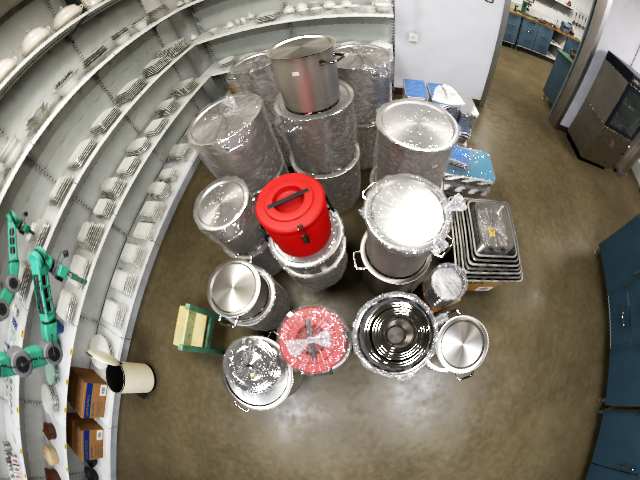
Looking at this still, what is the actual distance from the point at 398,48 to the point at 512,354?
2786 millimetres

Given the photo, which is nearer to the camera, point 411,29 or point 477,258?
point 477,258

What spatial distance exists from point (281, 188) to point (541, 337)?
1953 mm

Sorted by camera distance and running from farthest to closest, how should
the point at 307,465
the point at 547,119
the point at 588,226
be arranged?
the point at 547,119 > the point at 588,226 > the point at 307,465

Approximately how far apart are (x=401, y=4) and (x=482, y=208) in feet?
6.430

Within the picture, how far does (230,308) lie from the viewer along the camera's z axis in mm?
1133

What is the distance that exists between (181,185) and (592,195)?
4322 mm

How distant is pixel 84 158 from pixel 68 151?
39.7 cm

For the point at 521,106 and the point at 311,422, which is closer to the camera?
the point at 311,422

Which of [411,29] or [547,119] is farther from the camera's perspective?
[547,119]

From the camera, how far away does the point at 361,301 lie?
1548 mm

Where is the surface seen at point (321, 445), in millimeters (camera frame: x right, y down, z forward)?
(9, 1253, 1178)

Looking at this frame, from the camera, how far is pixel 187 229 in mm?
2019

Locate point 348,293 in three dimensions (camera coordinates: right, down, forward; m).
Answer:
(0.183, 0.343, 1.583)

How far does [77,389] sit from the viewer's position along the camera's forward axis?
1.093 metres

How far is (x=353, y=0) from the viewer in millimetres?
1559

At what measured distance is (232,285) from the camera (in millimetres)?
1183

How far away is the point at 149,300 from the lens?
5.827ft

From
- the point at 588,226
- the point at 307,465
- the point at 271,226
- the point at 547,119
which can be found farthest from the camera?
the point at 547,119

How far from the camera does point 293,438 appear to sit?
1.218 metres

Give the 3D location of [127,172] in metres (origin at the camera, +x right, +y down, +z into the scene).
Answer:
(-1.569, -0.550, 1.583)

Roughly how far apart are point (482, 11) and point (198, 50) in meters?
3.016

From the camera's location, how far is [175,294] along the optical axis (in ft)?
5.787
